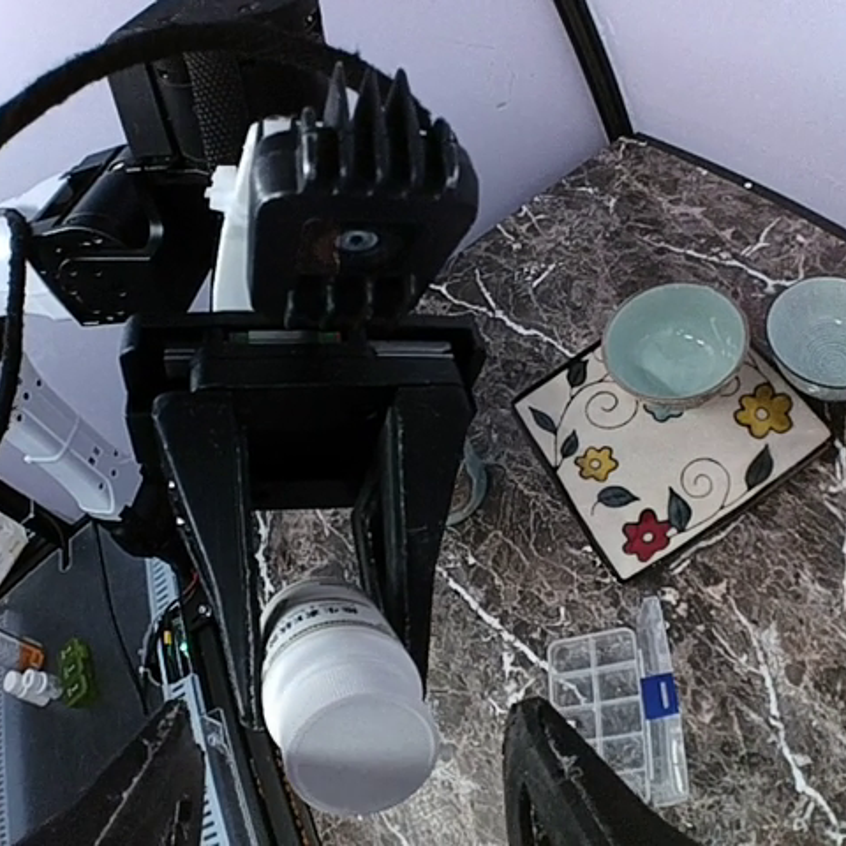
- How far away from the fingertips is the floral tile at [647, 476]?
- Roughly 41.1 cm.
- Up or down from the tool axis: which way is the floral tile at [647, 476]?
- Down.
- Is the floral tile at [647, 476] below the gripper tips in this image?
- No.
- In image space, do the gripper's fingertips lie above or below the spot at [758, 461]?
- Below.
